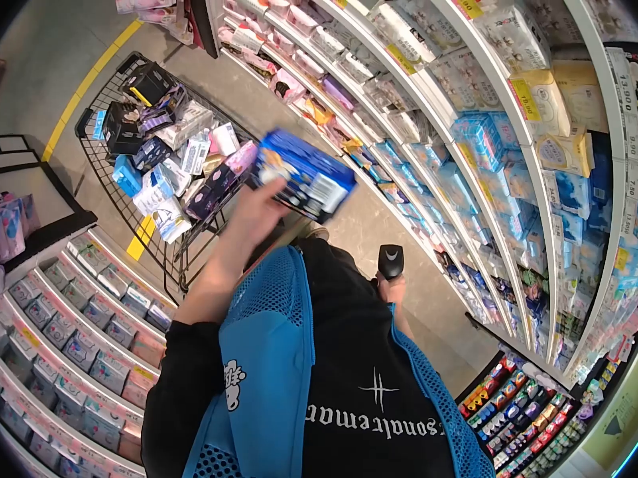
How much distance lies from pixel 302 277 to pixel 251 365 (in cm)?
22.1

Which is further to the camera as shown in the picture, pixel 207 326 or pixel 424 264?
pixel 424 264

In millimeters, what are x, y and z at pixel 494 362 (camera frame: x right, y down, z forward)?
(2912, 2071, 2938)

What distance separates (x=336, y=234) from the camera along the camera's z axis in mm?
1555

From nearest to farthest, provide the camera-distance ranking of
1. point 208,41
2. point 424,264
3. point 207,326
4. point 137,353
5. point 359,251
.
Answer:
point 207,326 → point 137,353 → point 208,41 → point 359,251 → point 424,264

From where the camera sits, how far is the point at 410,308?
2014 millimetres

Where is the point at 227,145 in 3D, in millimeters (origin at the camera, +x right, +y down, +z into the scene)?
(-246, -251, 597)

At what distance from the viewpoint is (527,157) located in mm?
359

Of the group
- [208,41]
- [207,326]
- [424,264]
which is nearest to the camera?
[207,326]

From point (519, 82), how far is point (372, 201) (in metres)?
1.285

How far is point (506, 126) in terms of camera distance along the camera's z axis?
435 mm

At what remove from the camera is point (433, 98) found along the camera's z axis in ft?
1.656

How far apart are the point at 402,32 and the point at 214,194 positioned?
0.601m

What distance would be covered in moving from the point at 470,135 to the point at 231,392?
26.34 inches

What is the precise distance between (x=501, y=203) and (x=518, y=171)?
5.73 inches

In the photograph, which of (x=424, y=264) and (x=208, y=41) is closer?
(x=208, y=41)

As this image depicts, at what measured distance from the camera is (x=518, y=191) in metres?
0.484

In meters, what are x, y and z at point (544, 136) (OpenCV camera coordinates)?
(0.435, -0.198, 0.291)

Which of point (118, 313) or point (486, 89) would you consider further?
point (118, 313)

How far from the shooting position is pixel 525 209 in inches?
24.19

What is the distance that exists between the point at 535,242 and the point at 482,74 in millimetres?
575

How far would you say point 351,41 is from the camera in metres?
0.523

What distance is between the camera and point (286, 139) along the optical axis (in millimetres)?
331
